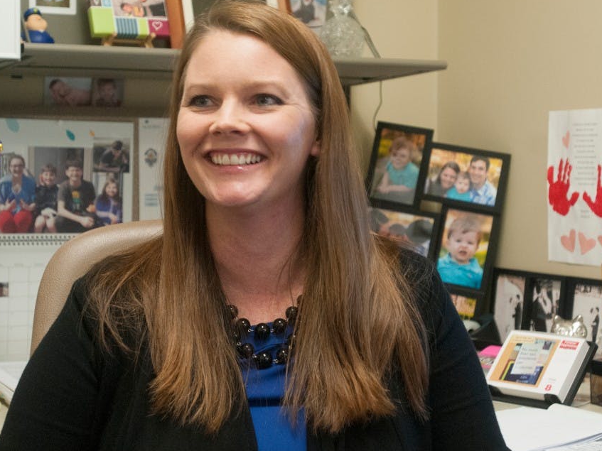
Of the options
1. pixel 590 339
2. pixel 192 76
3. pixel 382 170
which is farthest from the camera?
pixel 382 170

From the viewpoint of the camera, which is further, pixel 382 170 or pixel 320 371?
pixel 382 170

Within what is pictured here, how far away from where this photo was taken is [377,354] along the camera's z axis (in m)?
1.29

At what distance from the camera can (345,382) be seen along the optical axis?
124 centimetres

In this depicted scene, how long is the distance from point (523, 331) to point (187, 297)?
0.93 metres

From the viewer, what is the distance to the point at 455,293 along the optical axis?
7.57 feet

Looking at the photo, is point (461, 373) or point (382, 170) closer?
point (461, 373)

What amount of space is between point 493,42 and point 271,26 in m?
1.22

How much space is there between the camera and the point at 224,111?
1.21m

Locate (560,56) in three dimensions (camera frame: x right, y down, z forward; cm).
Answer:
(60, -39, 213)

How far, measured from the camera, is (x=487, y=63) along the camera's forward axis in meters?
2.35

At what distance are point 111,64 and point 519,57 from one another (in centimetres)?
98

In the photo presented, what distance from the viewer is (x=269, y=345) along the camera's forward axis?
4.16 ft

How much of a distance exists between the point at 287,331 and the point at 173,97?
373mm

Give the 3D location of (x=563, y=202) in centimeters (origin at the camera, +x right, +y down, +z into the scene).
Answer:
(60, -5, 211)

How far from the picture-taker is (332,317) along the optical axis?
128cm

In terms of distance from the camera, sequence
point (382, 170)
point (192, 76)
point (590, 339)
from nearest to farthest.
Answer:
point (192, 76)
point (590, 339)
point (382, 170)

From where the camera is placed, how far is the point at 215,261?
4.34ft

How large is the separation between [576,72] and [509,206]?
38cm

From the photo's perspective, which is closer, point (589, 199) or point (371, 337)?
point (371, 337)

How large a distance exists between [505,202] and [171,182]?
3.96 feet

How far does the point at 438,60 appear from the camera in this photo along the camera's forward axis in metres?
2.29

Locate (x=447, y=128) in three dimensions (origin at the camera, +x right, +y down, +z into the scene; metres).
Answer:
(0.40, -0.27, 2.52)
